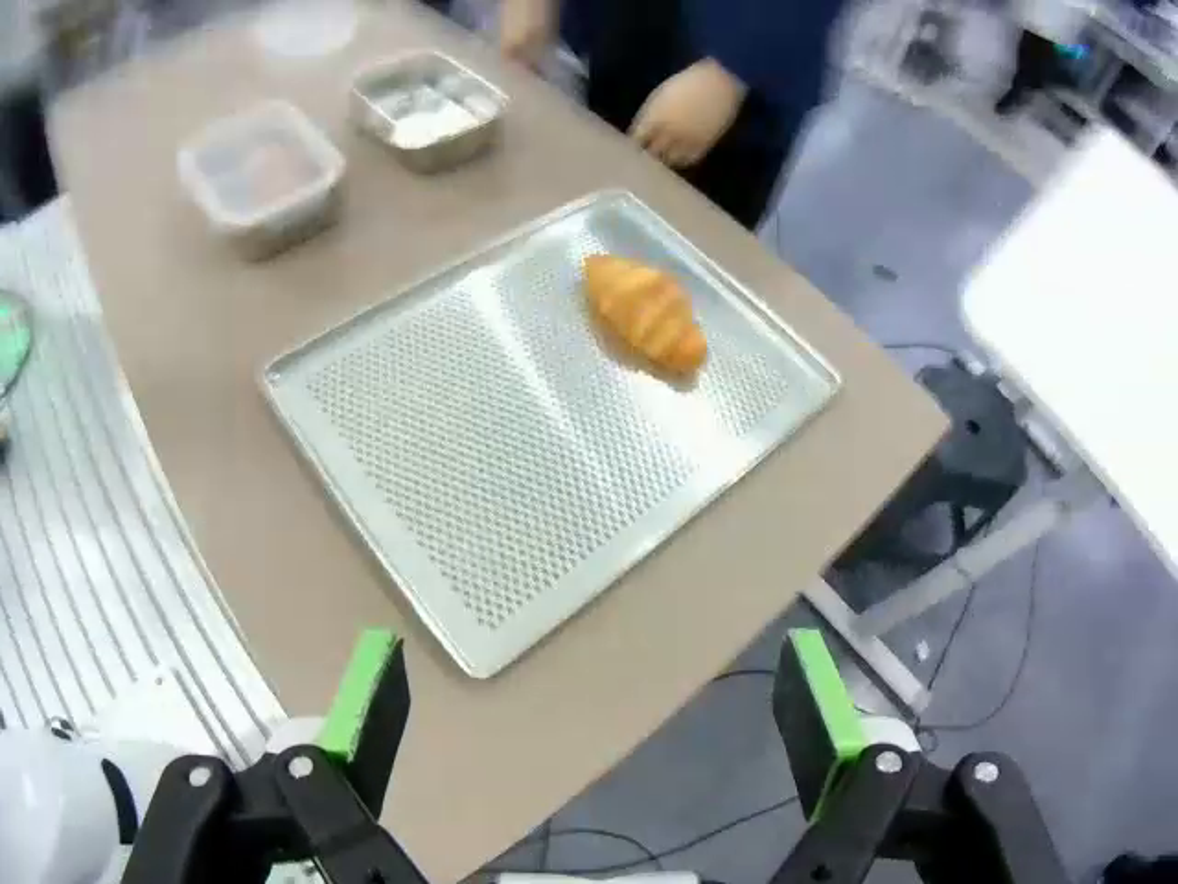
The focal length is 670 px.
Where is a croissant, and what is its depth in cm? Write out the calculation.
Position in the image: (635, 299)
Edges: (620, 337), (673, 278)
Size in pixels = √((673 − 620)² + (337 − 278)²) = 79 px
Actual size ≈ 6.7 cm
Depth = focal length × actual size / size in pixels = 670 × 6.7 / 79 = 56.8 cm
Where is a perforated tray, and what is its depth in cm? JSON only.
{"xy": [508, 465], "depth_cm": 50.0}
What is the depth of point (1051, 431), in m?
1.740
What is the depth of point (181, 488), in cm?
45.3
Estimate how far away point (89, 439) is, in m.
0.603
